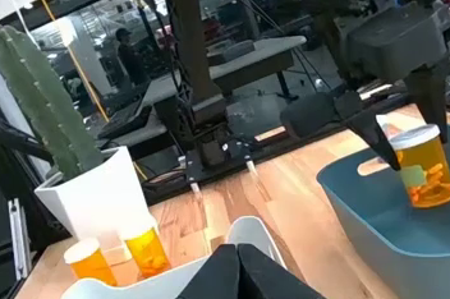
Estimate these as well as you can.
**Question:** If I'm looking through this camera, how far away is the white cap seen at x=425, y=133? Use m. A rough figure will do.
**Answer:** approx. 0.37 m

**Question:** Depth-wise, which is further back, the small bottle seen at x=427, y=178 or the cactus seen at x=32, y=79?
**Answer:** the cactus

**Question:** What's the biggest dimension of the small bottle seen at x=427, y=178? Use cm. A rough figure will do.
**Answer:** approx. 7 cm

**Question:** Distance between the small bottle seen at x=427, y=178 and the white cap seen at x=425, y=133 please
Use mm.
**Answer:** approx. 41 mm

